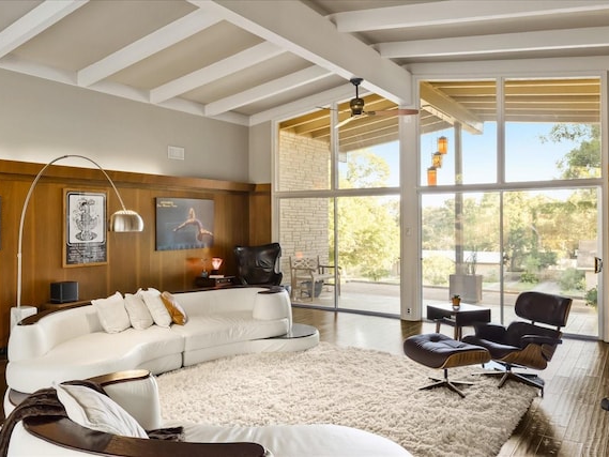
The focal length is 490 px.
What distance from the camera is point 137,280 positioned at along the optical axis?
7441 millimetres

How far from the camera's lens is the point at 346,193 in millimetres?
8625

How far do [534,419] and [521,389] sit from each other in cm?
56

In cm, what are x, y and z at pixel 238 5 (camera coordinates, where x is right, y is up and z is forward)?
(-59, 196, 429)

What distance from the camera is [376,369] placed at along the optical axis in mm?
5011

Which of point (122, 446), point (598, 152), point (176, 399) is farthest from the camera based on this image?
point (598, 152)

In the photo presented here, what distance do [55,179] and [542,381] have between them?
6.10 metres

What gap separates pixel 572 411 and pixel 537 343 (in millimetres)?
580

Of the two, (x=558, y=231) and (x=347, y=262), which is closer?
(x=558, y=231)

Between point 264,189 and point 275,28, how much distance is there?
192 inches

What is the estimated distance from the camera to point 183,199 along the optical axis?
8.21 meters

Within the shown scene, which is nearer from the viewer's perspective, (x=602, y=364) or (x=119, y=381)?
(x=119, y=381)

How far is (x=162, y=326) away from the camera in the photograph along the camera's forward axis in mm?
5094

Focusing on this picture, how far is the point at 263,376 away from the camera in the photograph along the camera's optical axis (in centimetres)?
475

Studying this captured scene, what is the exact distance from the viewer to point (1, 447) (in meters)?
1.88

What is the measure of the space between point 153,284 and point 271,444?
18.8 ft

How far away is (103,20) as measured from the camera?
5.31m

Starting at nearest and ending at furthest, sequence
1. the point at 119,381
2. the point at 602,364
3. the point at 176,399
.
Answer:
the point at 119,381 < the point at 176,399 < the point at 602,364

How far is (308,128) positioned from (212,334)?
5.03 metres

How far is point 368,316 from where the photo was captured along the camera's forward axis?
26.9ft

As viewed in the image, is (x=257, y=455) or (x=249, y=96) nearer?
(x=257, y=455)

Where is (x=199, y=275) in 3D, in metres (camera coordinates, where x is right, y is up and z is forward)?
(-1.83, -0.82, 8.45)

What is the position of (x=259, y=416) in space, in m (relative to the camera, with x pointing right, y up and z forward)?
(-0.35, -1.47, 3.80)
